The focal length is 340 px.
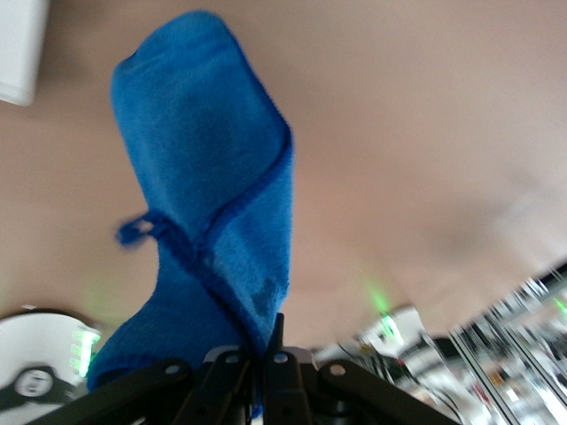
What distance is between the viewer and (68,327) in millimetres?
587

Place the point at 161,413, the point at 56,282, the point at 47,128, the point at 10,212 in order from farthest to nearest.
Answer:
the point at 56,282
the point at 10,212
the point at 47,128
the point at 161,413

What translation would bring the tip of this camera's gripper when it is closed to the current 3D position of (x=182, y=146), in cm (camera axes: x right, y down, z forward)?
(-4.4, -9.9, 1.4)

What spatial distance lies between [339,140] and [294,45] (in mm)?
166

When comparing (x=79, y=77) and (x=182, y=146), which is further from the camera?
(x=79, y=77)

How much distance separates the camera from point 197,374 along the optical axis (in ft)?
0.372

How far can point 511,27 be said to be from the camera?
46.8cm

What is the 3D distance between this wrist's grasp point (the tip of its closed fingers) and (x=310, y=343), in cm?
100.9

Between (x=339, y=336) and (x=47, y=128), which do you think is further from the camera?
(x=339, y=336)

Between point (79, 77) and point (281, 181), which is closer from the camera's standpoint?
point (281, 181)

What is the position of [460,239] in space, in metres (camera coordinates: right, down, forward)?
(0.467, 0.062, 0.917)

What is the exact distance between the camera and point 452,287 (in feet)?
3.896

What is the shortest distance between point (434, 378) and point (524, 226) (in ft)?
1.764

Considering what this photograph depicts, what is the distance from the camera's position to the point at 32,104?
1.115 feet

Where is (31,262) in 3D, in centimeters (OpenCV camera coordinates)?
(-36.4, 6.6, 48.5)

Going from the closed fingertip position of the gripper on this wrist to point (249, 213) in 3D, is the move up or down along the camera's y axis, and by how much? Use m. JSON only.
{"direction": "up", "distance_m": 0.063}

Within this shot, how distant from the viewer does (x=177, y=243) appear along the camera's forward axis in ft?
0.471

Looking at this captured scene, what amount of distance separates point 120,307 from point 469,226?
0.828 metres

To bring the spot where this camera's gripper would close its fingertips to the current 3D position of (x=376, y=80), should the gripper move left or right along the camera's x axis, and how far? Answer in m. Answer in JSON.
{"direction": "right", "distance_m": 0.132}

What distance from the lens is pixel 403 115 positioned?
0.520 metres

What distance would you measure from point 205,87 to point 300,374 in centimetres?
16.5

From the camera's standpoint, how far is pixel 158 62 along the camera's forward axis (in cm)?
21.4

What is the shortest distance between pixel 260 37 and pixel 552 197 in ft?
3.097

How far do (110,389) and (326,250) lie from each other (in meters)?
0.640

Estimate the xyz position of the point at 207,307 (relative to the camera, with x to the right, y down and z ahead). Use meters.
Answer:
(-0.033, 0.039, 0.146)

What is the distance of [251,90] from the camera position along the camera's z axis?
0.207 m

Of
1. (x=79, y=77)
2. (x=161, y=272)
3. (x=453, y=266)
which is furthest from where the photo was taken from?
(x=453, y=266)
